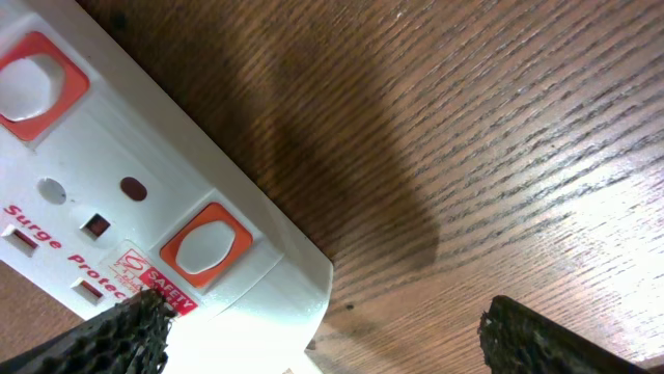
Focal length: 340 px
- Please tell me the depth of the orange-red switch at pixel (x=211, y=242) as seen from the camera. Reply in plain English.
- The orange-red switch at pixel (x=211, y=242) appears at a camera distance of 9.0 cm.
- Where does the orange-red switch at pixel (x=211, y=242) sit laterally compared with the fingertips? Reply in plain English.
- The left/right displacement of the orange-red switch at pixel (x=211, y=242) relative to the tool tip is 3.1 cm left.
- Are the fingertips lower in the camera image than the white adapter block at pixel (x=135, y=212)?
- Yes.
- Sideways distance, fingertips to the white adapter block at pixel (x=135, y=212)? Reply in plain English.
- To be in line with the white adapter block at pixel (x=135, y=212), the fingertips should slide 5.0 cm left.
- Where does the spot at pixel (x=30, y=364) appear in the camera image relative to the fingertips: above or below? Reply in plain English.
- In the camera image, the spot at pixel (x=30, y=364) is below the fingertips.
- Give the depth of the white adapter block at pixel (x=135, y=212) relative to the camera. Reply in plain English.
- The estimated depth of the white adapter block at pixel (x=135, y=212) from the camera is 8.7 cm.
